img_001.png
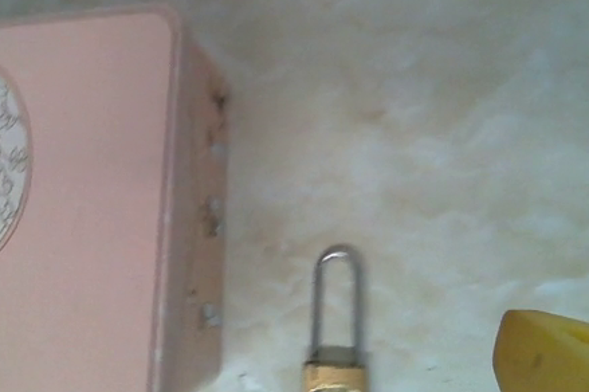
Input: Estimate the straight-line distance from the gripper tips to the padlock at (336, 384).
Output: 0.179 m
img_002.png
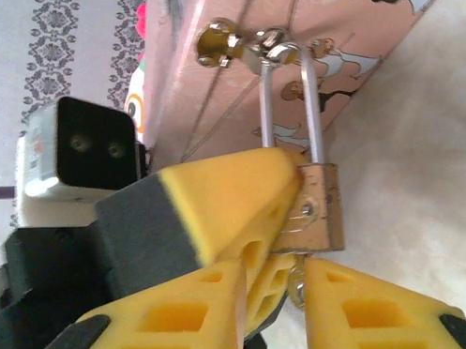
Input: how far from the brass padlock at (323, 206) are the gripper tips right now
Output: 0.024 m
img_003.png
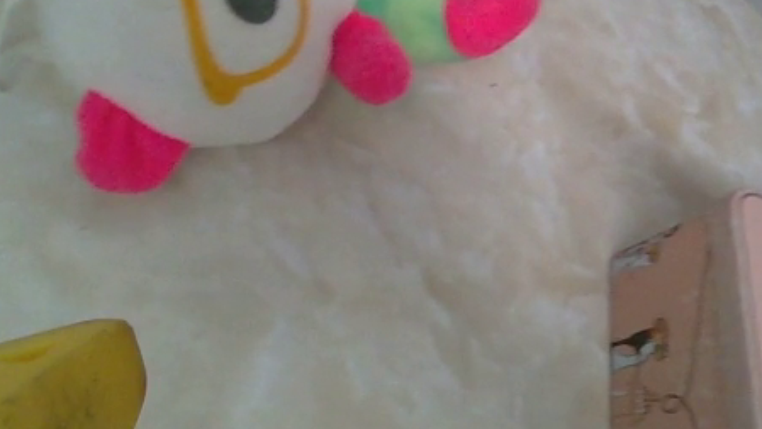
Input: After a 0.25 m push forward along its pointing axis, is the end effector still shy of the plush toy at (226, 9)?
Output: no
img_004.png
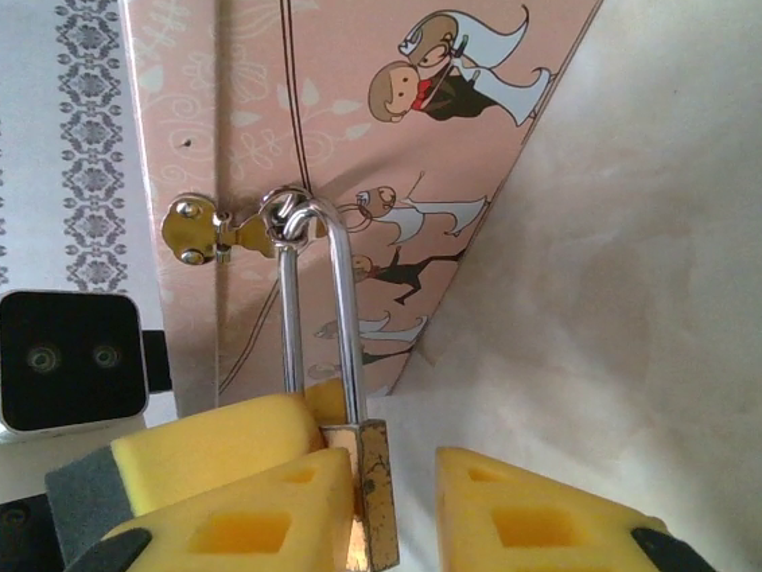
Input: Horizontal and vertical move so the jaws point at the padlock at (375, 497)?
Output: left by 0.003 m, down by 0.007 m
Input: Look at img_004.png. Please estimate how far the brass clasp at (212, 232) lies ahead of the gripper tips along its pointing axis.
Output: 0.036 m
